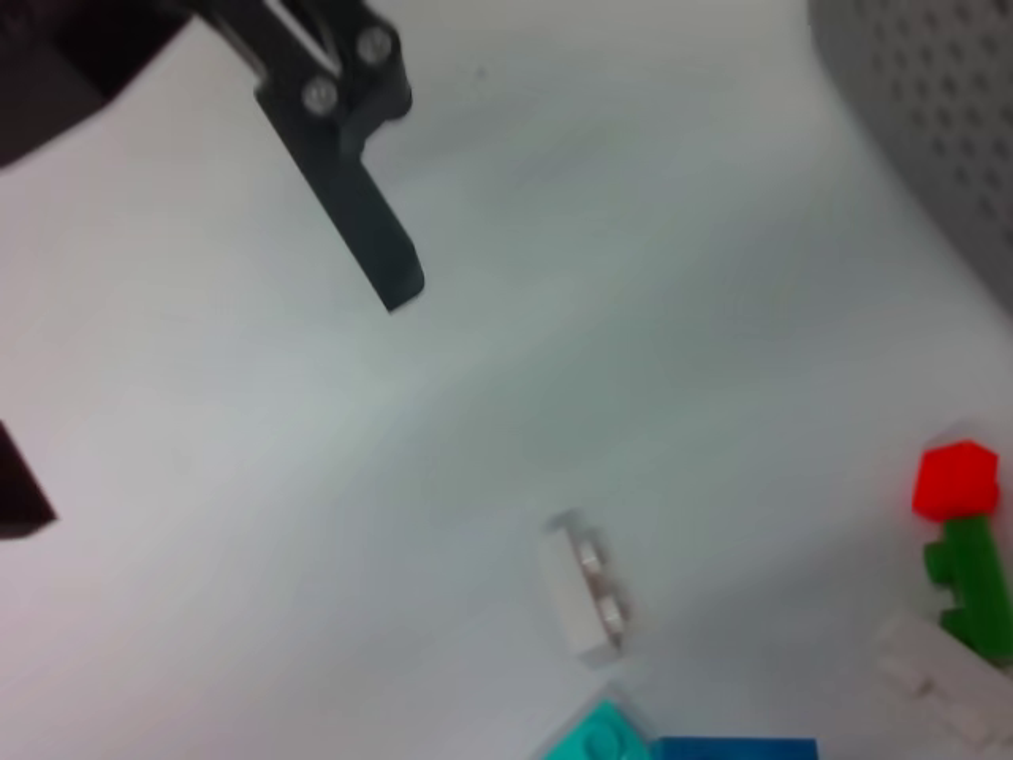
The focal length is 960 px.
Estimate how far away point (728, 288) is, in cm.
28.1
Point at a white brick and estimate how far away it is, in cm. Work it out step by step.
Position in the image: (578, 594)
Opposite edges: (554, 518), (613, 659)
Span in pixels = sqrt((613 - 554)^2 + (659 - 518)^2) = 153 px
Physical span: about 4.2 cm
Depth = focal length * physical span / span in pixels = 960 * 4.2 / 153 = 26.4 cm
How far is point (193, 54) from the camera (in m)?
0.396
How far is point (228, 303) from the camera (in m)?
0.335
